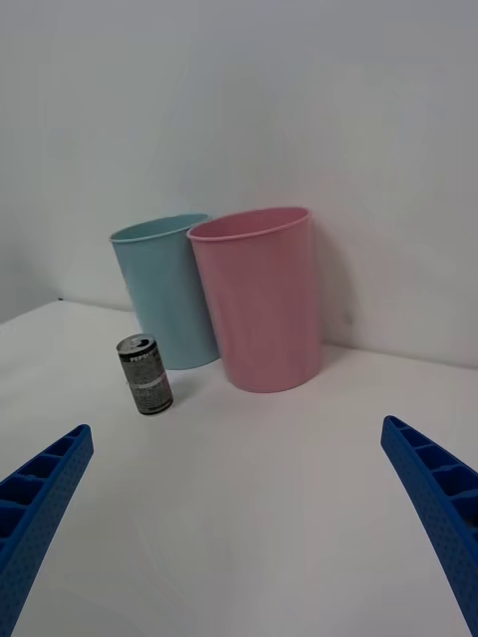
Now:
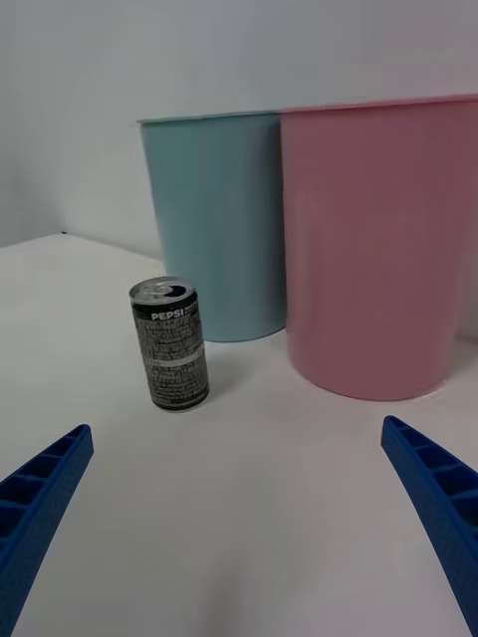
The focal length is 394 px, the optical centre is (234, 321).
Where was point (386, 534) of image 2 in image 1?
[263, 458]
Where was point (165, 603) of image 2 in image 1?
[150, 501]
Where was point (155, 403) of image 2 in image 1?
[139, 411]
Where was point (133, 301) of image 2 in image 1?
[119, 352]
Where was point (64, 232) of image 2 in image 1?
[60, 298]
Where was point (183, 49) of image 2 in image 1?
[136, 174]
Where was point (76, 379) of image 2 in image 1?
[88, 406]
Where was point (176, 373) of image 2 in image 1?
[150, 391]
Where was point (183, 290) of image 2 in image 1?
[147, 341]
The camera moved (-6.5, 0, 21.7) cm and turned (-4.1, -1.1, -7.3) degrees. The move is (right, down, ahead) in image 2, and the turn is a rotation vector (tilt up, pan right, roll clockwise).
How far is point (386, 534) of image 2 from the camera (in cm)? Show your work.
In image 1: (263, 458)
Lens distortion: small
With the camera's turn undone = (263, 458) rotated by (4.1, 1.1, 7.3) degrees = (254, 430)
Shift in x = 254 - 386 = -132 px
Pixels from centre = 254 - 234 = 20 px
Depth = (focal length * move right - pixels from centre * move ahead) / shift = (394 * (-6.5) - 20 * 21.7) / (-132) = (-2561 - 434) / (-132) = -2995 / (-132) = 22.7 cm
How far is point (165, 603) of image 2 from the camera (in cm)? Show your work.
In image 1: (150, 501)
Lens distortion: too large to triangulate
Depth by eye ~ 19.8 cm
